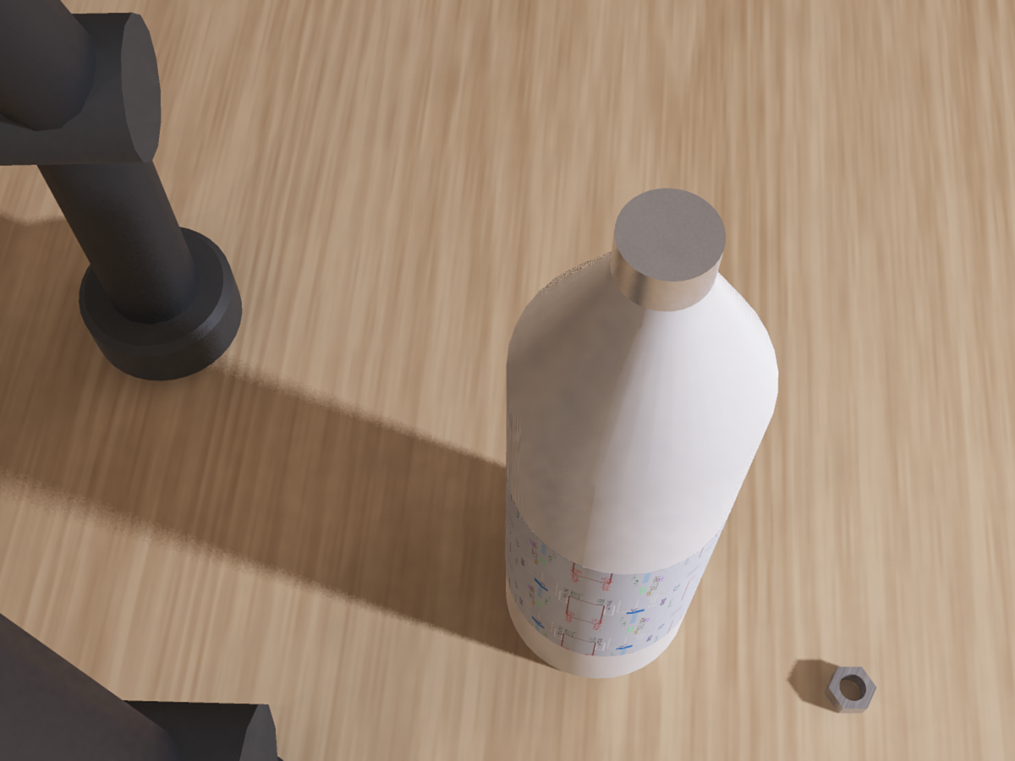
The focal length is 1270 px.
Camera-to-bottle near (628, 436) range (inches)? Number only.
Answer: 15.0
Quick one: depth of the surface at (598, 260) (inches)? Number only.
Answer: 15.1
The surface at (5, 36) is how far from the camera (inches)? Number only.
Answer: 16.4
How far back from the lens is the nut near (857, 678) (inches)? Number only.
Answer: 23.4
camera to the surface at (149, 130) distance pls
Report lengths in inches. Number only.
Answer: 20.8
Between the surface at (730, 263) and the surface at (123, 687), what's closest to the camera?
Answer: surface at (123, 687)
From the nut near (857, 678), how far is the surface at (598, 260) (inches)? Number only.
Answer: 12.0
